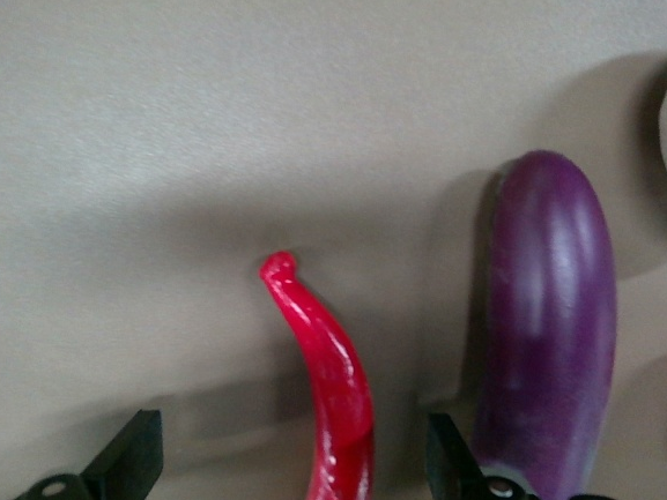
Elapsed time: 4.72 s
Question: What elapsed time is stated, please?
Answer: 4.72 s

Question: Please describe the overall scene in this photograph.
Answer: A glossy red chili pepper and a purple eggplant lie on a plain, light beige-grey surface. Two dark gripper fingers are visible at the bottom edge, and soft shadows fall across the surface. A small portion of a pale object is also visible at the right edge.

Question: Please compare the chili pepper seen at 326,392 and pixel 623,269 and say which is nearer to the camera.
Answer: chili pepper seen at 326,392

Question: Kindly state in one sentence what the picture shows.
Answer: The picture shows a red chili pepper and a purple eggplant on a plain, light-coloured surface, with the dark fingers of a gripper at the lower edge.

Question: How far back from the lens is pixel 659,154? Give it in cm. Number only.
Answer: 17.6

